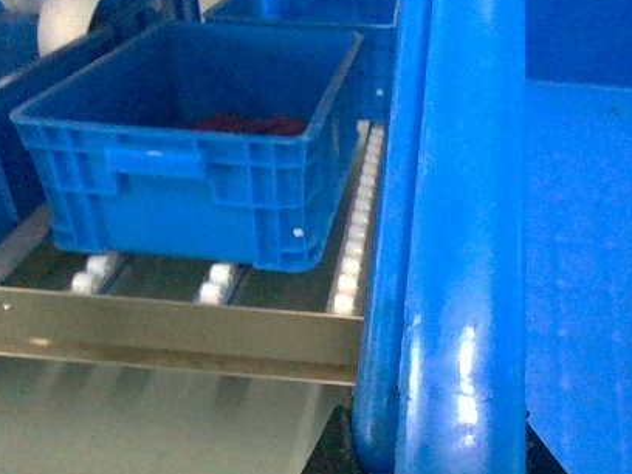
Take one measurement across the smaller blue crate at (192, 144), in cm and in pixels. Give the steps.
Real size ≈ 42.5 cm
Opposite edges: (22, 137), (354, 152)
Size in the image = √((354 - 22)² + (152 - 137)²) = 332 px
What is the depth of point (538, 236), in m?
0.283
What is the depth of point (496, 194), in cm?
8.9
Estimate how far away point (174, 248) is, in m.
0.716
